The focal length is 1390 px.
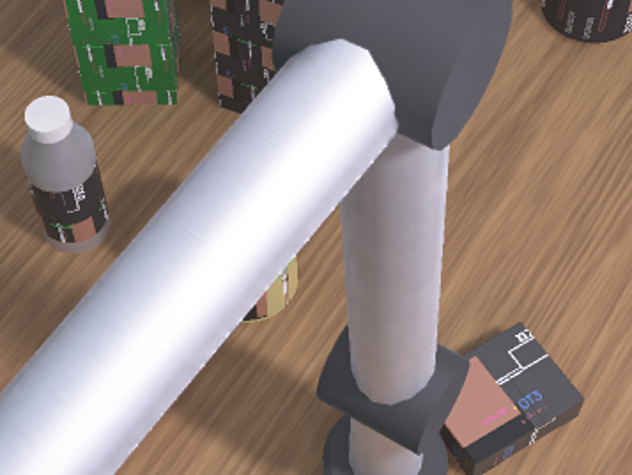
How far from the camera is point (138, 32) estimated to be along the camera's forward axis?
1010 mm

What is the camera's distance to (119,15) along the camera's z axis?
99.3cm

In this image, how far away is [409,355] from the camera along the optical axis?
0.710 meters

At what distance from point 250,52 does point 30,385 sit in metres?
0.590

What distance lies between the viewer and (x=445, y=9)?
47.4 centimetres

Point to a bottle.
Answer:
[64,178]

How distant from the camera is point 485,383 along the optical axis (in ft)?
3.031

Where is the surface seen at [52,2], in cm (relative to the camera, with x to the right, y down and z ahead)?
(-21.9, -19.5, 114.1)

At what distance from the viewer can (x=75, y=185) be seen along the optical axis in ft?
3.089

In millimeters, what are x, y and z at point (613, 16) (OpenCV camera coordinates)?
(228, -170, 1082)

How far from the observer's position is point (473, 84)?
1.655ft

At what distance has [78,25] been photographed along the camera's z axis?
3.289 ft
